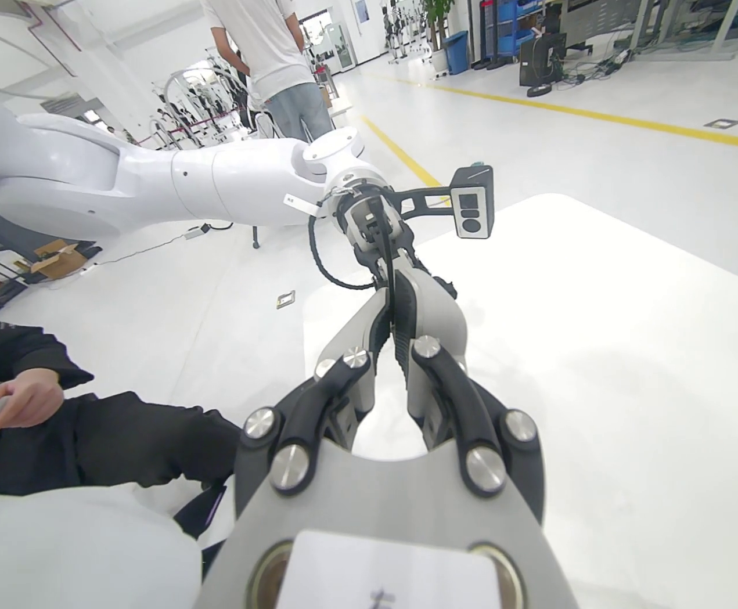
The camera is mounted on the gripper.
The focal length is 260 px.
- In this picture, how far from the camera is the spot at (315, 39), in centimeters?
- ~520.4 centimeters
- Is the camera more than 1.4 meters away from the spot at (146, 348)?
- Yes
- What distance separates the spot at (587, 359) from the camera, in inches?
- ~11.6 inches
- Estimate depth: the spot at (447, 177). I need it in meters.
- ~1.998 meters
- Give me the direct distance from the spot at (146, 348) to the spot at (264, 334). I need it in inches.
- ~37.8 inches
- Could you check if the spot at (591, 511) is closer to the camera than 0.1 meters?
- No
